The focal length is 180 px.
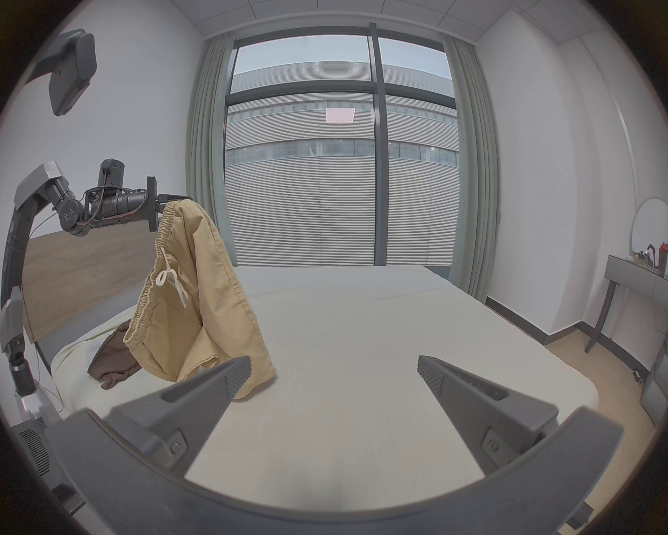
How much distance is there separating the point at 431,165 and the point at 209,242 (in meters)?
1.697

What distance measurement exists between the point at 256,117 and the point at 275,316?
66.66 inches

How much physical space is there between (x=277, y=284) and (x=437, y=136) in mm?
1788

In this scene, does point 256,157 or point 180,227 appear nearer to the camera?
point 180,227

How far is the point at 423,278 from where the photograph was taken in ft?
3.716

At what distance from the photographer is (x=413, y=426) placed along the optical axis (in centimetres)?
27.1

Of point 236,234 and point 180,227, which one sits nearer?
point 180,227

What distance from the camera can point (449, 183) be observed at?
1333 mm

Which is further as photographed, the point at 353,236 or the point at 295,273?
the point at 353,236

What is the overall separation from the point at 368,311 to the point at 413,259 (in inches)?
38.30

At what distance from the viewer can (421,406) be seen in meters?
0.315

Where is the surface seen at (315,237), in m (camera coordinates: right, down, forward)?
(-0.154, -0.272, 1.554)

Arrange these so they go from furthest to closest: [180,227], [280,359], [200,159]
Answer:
[200,159] > [280,359] > [180,227]

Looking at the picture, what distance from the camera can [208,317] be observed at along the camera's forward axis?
0.309m

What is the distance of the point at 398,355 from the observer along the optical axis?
48.7 centimetres

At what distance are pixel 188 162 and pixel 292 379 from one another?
181.6 centimetres

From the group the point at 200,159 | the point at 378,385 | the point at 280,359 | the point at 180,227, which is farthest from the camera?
the point at 200,159

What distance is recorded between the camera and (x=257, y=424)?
0.285 meters

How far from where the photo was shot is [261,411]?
31.8 cm

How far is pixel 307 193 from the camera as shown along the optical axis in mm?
1455

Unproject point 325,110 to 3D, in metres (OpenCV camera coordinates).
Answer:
(-0.063, -1.369, 1.261)

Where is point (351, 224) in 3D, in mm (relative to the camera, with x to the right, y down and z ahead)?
(163, -379, 1539)

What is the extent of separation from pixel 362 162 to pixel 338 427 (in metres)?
1.671
